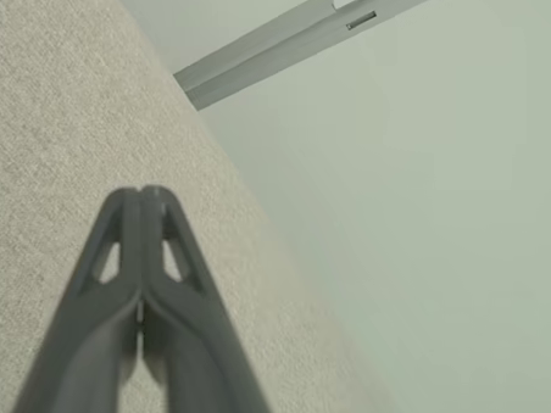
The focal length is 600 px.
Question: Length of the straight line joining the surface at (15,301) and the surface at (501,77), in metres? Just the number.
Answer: 0.683

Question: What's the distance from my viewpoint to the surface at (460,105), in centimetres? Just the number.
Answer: 77.8

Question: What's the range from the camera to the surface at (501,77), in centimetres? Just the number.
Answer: 75.4

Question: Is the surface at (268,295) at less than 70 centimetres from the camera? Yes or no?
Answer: yes

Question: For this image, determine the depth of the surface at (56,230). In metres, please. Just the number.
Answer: 0.217

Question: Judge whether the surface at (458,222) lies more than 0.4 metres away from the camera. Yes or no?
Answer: yes

